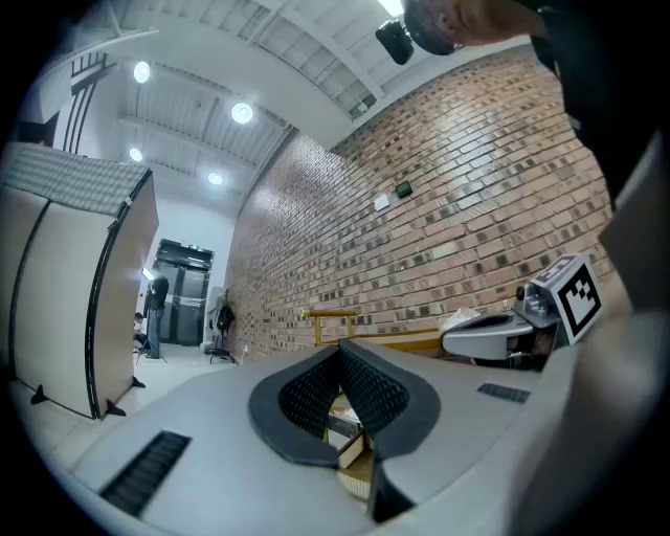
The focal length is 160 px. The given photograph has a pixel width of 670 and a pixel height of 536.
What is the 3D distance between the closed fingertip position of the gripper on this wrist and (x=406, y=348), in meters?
0.323

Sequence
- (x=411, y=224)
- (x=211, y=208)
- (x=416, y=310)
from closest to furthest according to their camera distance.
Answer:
(x=416, y=310) < (x=411, y=224) < (x=211, y=208)

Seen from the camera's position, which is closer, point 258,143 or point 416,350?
point 416,350

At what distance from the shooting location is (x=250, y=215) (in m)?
3.588

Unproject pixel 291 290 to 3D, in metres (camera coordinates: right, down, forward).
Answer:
(-0.416, 0.234, 1.411)

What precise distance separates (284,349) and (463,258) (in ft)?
4.884

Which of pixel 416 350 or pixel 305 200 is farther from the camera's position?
pixel 305 200

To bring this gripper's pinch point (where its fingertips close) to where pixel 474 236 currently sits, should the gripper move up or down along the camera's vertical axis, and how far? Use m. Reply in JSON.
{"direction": "up", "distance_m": 0.176}

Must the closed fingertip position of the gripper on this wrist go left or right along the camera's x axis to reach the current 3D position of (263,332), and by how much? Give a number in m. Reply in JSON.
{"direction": "left", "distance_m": 0.870}

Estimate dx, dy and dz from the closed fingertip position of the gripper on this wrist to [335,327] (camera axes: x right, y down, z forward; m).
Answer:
(-0.016, 0.339, 0.848)

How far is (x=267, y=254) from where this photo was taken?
2050mm

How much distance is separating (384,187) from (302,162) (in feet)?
5.497

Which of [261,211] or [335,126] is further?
[261,211]

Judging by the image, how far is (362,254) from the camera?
932 millimetres

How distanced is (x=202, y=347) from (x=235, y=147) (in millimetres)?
5848

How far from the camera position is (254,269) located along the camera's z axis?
2.320 meters

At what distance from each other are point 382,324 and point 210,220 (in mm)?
6430

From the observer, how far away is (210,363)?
2110 millimetres

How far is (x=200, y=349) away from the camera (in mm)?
3182

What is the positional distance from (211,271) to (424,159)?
589.9cm

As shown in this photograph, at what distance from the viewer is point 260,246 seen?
93.50 inches

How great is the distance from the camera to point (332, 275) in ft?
3.528

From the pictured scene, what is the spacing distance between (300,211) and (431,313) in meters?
1.506

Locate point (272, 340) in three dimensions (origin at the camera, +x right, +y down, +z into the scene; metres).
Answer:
(-0.665, 0.788, 1.485)

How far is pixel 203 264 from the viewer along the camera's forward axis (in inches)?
168.33

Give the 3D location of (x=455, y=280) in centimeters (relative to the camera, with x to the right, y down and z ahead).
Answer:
(49.3, 6.2, 56.2)

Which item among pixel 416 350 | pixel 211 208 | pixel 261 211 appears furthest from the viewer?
pixel 211 208
